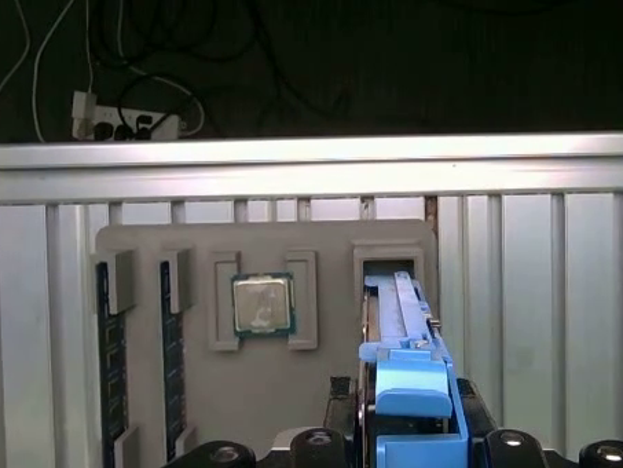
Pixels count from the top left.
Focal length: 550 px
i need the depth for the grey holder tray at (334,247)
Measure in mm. 331 millimeters
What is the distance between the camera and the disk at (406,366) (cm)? 13.5 centimeters
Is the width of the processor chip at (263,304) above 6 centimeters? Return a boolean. false
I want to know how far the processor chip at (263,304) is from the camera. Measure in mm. 320 millimeters
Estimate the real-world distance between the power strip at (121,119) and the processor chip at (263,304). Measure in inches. 38.7 inches
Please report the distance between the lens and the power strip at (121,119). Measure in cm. 115.3 centimeters
